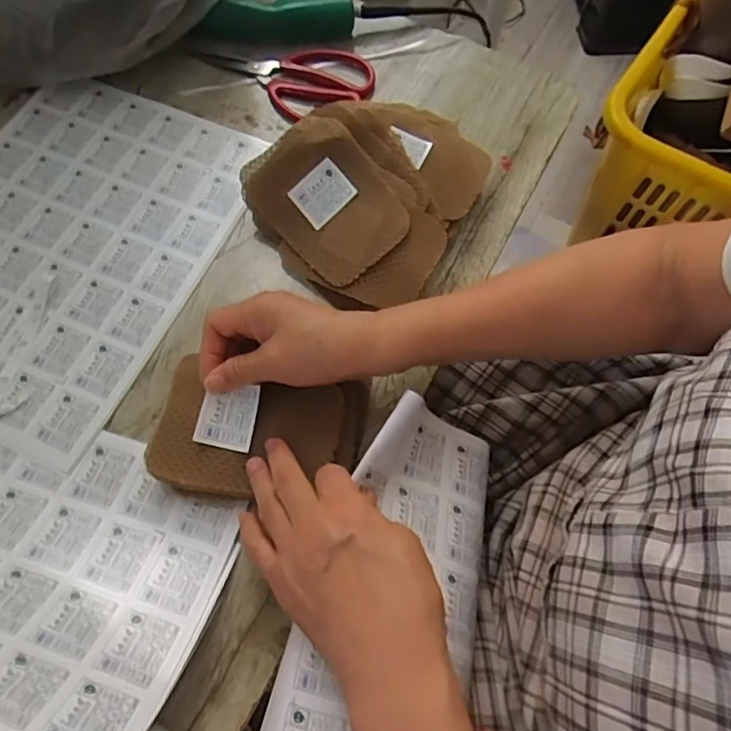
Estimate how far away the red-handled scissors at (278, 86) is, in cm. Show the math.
Opposite edges: (205, 61), (364, 59)
Real span across the line of sight ≈ 15.8 cm
Span in the image = √((364 - 205)² + (61 - 59)²) = 159 px
Focal length ≈ 570 px
Distance = focal length × real span / span in the image = 570 × 15.8 / 159 = 56.6 cm
